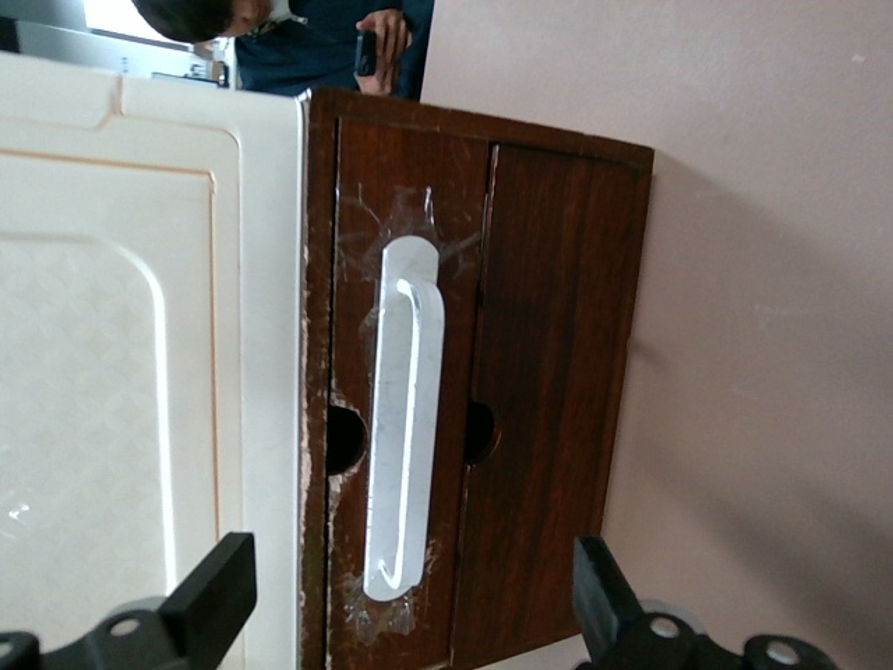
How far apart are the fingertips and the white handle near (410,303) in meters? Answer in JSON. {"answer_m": 0.135}
